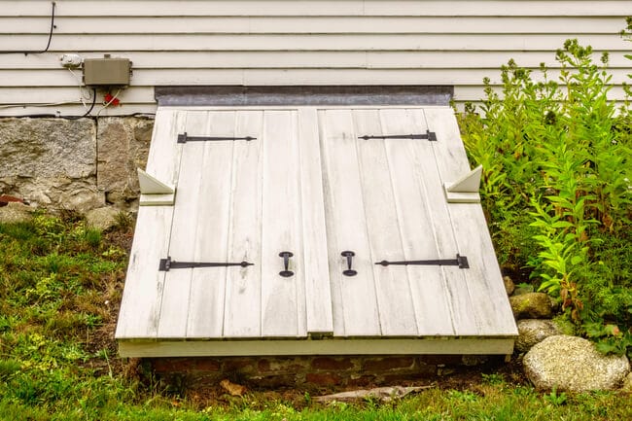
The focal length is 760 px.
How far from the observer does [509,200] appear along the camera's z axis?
18.9 feet

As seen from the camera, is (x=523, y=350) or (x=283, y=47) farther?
(x=283, y=47)

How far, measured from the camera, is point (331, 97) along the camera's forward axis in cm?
678

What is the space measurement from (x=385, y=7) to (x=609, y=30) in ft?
6.78

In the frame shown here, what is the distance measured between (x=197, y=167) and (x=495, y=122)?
2346 mm

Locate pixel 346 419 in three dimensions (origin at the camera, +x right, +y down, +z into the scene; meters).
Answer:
(0.17, 1.14, 4.14)

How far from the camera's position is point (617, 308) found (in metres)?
4.73

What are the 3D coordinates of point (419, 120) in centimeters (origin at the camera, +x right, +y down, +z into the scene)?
(84, -73, 616)

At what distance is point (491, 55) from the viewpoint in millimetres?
6887

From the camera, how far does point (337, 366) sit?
4844 mm

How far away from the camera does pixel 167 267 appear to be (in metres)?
4.96

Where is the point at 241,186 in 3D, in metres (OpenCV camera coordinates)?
(-0.54, -0.18, 5.54)

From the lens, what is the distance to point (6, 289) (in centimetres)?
563

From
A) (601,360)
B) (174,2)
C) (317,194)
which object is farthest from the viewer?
(174,2)

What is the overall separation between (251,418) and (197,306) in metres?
0.89

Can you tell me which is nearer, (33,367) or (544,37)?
(33,367)

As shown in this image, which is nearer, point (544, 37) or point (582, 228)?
point (582, 228)

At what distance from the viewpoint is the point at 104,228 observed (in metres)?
6.70

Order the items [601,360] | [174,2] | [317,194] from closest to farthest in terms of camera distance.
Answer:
[601,360], [317,194], [174,2]

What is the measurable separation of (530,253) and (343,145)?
5.30ft

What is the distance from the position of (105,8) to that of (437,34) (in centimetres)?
295

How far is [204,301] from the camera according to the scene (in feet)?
15.7

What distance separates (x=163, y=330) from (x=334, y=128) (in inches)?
89.2
